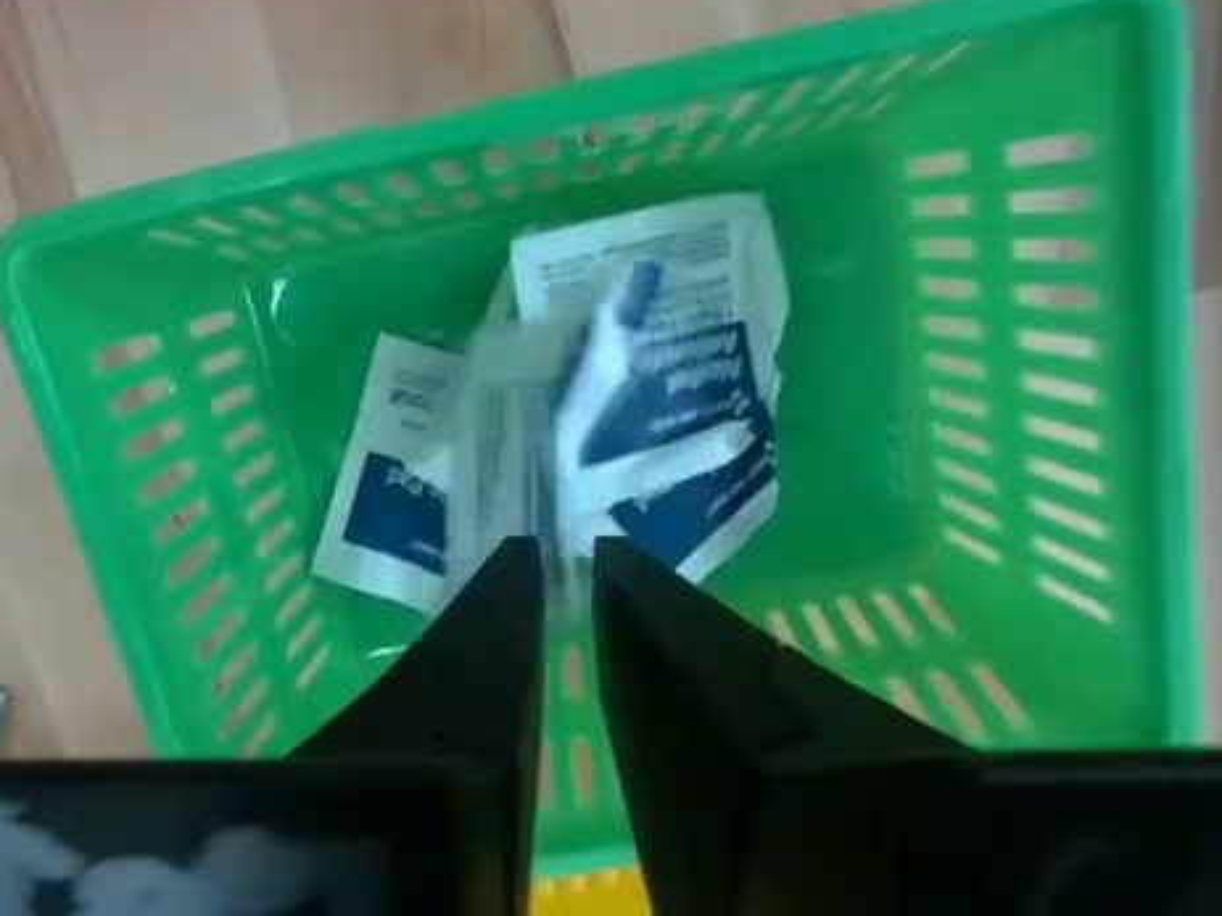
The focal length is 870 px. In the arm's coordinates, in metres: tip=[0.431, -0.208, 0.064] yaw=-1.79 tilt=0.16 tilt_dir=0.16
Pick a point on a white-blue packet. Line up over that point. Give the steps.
White-blue packet: at (381, 555)
Spot straight below the gripper: (575, 503)
Offset right in the picture ≈ -0.037 m
Offset up in the picture ≈ -0.017 m
Picture right, in the arm's axes = (cos(yaw), sin(yaw)) = (cos(-1.79), sin(-1.79)) = (-0.217, -0.976)
Picture up, in the arm's axes = (-sin(yaw), cos(yaw)) = (0.976, -0.217)
Move = offset right · picture right + offset up · picture up = -0.037 · (-0.217, -0.976) + (-0.017) · (0.976, -0.217) = (-0.009, 0.040) m
Goal = tip + move = (0.431, -0.208) + (-0.009, 0.040) = (0.422, -0.168) m
Length of the move = √((-0.009)² + 0.040²) = 0.041 m
Lined up to begin with (within 0.02 m)? 0.041 ≥ 0.02, so no
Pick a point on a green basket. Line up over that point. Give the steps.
Green basket: at (948, 133)
Spot straight below the gripper: (575, 503)
Offset right in the picture ≈ 0.058 m
Offset up in the picture ≈ 0.060 m
Picture right, in the arm's axes = (cos(yaw), sin(yaw)) = (cos(-1.79), sin(-1.79)) = (-0.217, -0.976)
Picture up, in the arm's axes = (-sin(yaw), cos(yaw)) = (0.976, -0.217)
Move = offset right · picture right + offset up · picture up = 0.058 · (-0.217, -0.976) + 0.060 · (0.976, -0.217) = (0.046, -0.070) m
Goal = tip + move = (0.431, -0.208) + (0.046, -0.070) = (0.477, -0.278) m
Length of the move = √(0.046² + (-0.070)²) = 0.084 m
Lined up to begin with (within 0.02 m)? 0.084 ≥ 0.02, so no
